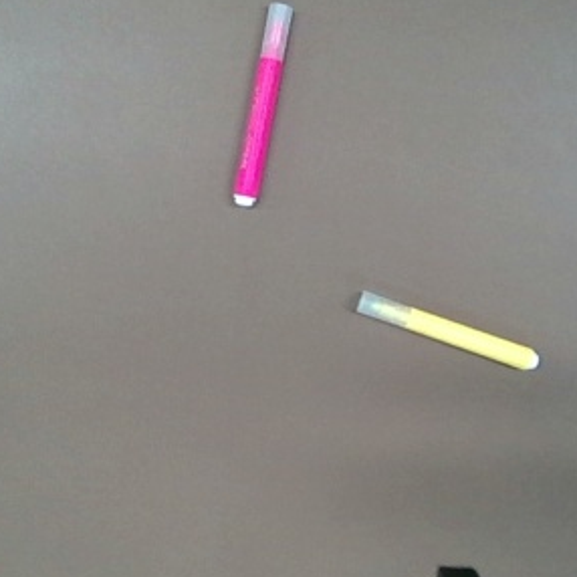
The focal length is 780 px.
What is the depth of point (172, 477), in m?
0.56
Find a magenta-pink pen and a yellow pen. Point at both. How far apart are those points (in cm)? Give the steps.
Magenta-pink pen: pixel (269, 75), depth ≈ 51.8 cm
Yellow pen: pixel (376, 307), depth ≈ 54.4 cm
Gap in the image plane ≈ 17.1 cm
Depth gap = 54.4 - 51.8 = 2.6 cm
Straight-line distance = sqrt(gap in the image plane^2 + depth gap^2) = sqrt(17.1^2 + 2.6^2) = 17.3 cm
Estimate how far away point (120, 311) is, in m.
0.55
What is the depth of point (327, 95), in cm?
52.9
